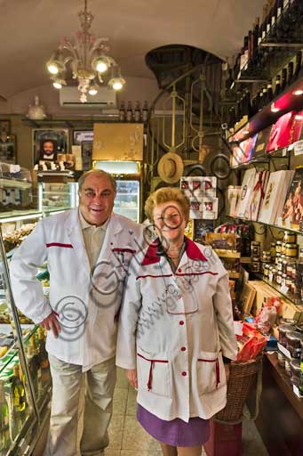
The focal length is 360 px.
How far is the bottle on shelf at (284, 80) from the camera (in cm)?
280.5
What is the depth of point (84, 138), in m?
6.492
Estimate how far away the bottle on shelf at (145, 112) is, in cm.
616.0
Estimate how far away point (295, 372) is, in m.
2.014
